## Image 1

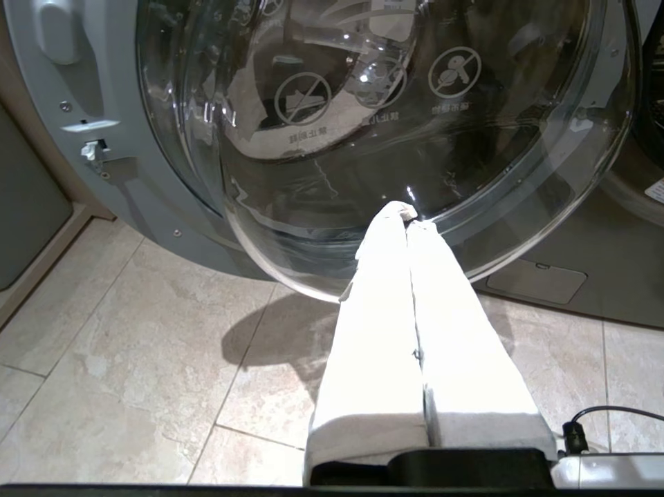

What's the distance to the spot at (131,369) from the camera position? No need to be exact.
0.90 metres.
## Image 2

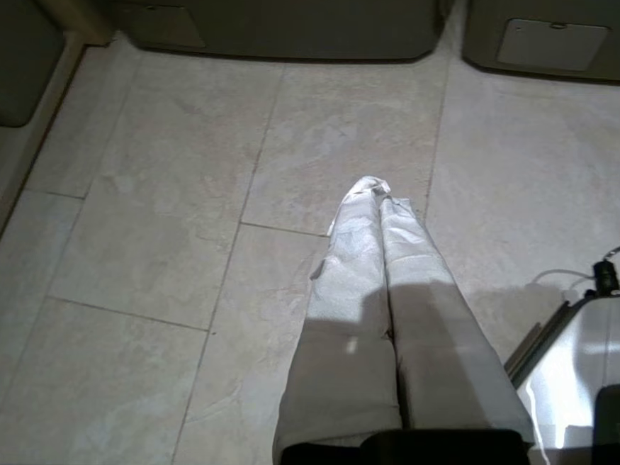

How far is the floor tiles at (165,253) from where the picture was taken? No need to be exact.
0.92 metres.
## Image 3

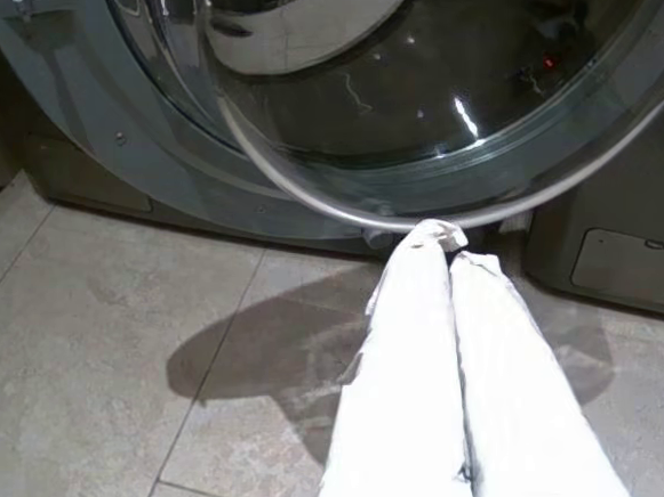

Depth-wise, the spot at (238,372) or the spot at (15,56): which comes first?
The spot at (15,56).
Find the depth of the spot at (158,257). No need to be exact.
1.12 metres.
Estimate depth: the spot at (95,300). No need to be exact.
1.08 metres.
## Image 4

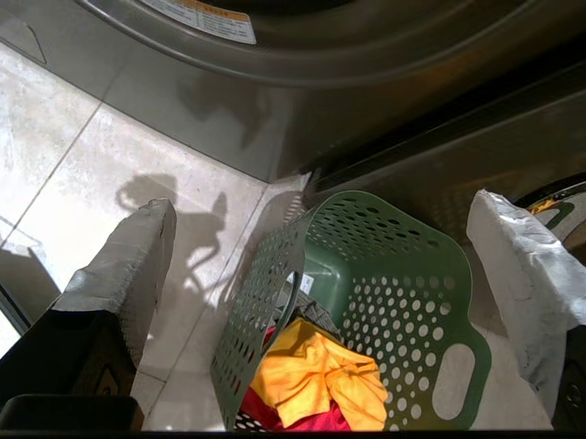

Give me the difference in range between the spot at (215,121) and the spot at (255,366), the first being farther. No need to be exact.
0.13 metres.
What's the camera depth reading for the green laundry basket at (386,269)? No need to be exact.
0.73 metres.
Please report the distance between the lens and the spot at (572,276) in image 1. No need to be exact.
0.80 metres.
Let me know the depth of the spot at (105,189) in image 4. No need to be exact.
0.70 metres.
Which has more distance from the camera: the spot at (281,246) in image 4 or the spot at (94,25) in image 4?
The spot at (281,246) in image 4.
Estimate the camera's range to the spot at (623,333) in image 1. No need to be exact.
0.88 metres.
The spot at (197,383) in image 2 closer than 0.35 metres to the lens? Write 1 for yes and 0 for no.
0
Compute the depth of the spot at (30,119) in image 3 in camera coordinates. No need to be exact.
1.05 metres.
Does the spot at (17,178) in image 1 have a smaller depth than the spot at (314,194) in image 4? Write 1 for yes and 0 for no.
0
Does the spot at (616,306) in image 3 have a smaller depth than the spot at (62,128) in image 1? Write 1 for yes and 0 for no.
0
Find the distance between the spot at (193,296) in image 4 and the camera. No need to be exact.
0.74 metres.
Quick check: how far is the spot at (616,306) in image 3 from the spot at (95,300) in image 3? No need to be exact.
0.73 metres.
